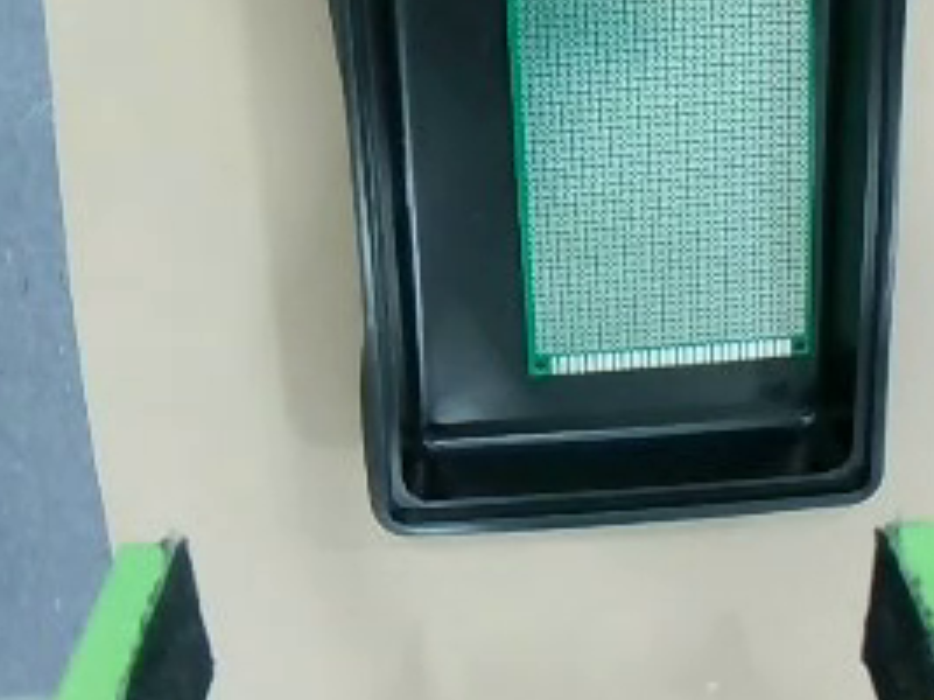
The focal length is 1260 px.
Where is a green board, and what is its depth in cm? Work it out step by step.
Location: (662, 47)
Edges: (516, 158), (813, 144)
Size in the image = √((813 - 516)² + (158 - 144)²) = 297 px
Physical size ≈ 7.9 cm
Distance from the camera = focal length · physical size / size in the image = 1260 · 7.9 / 297 = 33.5 cm
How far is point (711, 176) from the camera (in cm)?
33.2
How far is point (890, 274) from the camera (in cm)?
31.1
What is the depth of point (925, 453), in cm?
36.4
